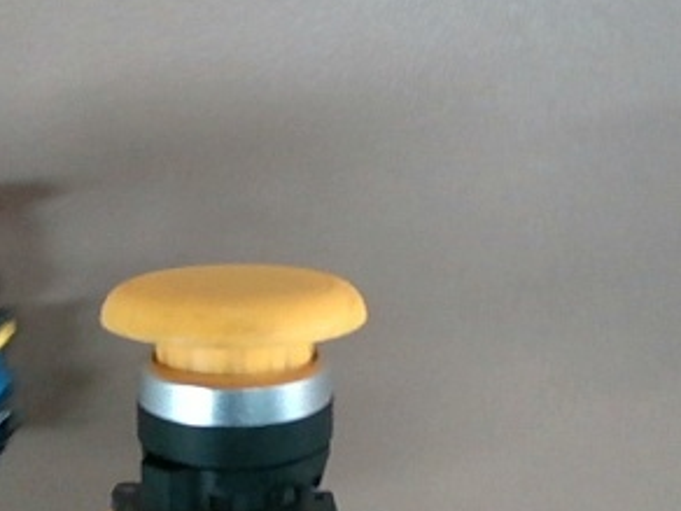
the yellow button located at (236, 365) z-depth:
0.130 m
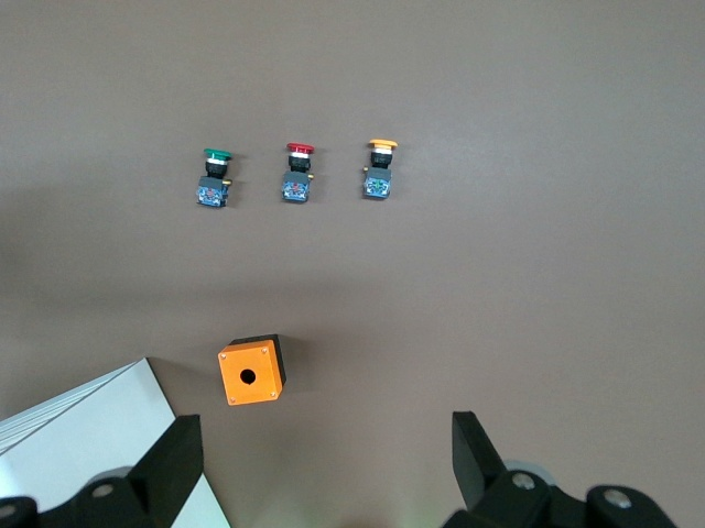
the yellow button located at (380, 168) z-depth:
0.581 m
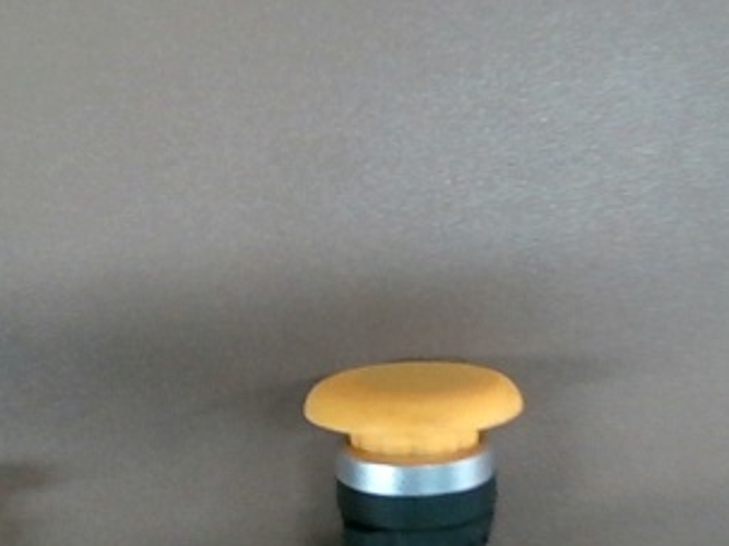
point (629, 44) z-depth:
0.181 m
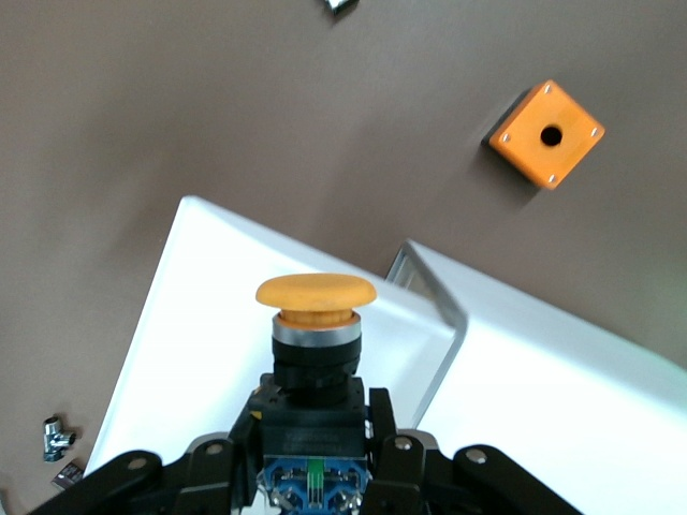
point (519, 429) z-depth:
0.234 m
